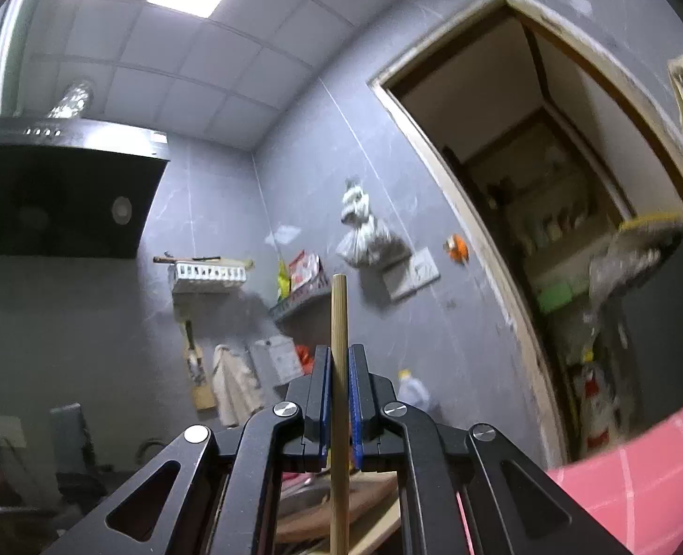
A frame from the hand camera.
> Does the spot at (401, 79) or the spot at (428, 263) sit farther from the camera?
spot at (401, 79)
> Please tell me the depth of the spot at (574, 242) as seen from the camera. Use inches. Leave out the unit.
56.3
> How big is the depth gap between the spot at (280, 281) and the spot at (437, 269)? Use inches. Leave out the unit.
11.8
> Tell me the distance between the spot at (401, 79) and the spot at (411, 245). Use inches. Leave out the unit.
26.7
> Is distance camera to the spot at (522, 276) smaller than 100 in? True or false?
true
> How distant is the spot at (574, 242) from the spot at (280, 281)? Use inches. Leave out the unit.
71.9
